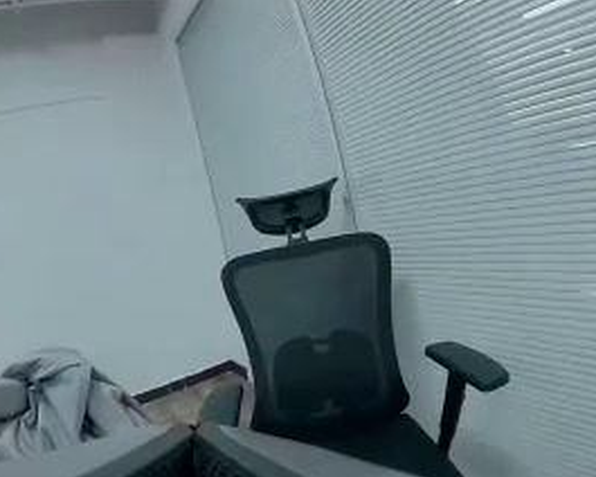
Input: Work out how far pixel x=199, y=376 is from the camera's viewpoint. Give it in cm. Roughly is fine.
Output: Pixel x=199, y=376 lies at roughly 226 cm from the camera.
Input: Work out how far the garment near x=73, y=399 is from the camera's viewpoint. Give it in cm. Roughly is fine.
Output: The garment near x=73, y=399 lies at roughly 16 cm from the camera.
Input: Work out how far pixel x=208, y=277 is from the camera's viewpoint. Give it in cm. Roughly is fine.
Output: Pixel x=208, y=277 lies at roughly 232 cm from the camera.
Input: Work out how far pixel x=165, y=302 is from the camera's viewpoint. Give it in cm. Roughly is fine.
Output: Pixel x=165, y=302 lies at roughly 214 cm from the camera.
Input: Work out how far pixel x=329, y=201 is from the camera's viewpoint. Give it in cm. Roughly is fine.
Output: Pixel x=329, y=201 lies at roughly 130 cm from the camera.
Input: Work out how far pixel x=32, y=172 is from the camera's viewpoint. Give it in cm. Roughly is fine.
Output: Pixel x=32, y=172 lies at roughly 168 cm from the camera.
